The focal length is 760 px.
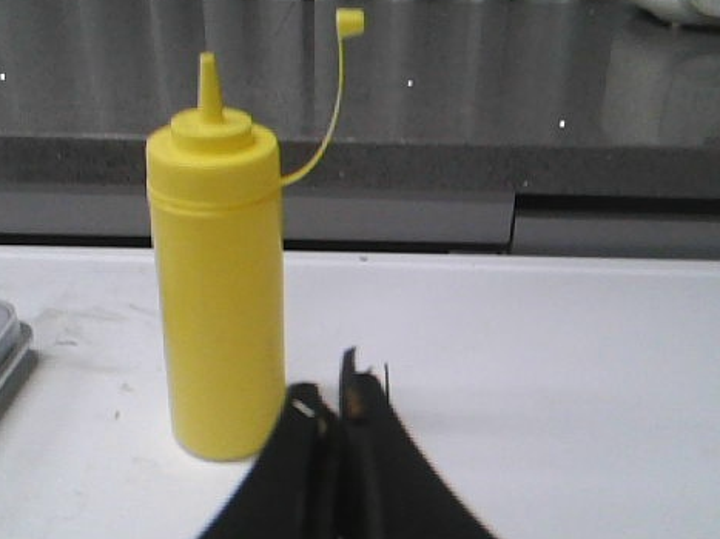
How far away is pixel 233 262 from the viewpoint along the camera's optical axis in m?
0.35

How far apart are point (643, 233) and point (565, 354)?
0.17 metres

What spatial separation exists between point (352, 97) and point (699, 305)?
321 mm

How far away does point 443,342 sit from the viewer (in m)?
0.51

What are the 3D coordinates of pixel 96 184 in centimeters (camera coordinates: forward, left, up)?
(57.4, 20.3, 6.6)

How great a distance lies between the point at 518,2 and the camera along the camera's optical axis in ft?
3.58

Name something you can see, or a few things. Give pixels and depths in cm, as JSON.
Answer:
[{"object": "bottle", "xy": [215, 308], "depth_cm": 35.6}]

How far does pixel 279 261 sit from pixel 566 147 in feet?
0.93

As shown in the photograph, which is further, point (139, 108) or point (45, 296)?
point (139, 108)

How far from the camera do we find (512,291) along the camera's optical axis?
1.847ft

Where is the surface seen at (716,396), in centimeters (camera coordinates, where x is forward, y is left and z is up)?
(46.4, -20.8, -7.4)

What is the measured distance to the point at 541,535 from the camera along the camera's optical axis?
1.205 feet

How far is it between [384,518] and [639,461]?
37.2cm

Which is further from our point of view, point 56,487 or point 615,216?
point 615,216

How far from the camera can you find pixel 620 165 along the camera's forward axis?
0.57m

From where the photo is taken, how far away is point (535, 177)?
0.57m

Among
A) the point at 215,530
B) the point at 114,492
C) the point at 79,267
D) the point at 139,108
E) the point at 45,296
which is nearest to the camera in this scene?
the point at 215,530

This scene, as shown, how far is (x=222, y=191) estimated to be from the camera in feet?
1.08
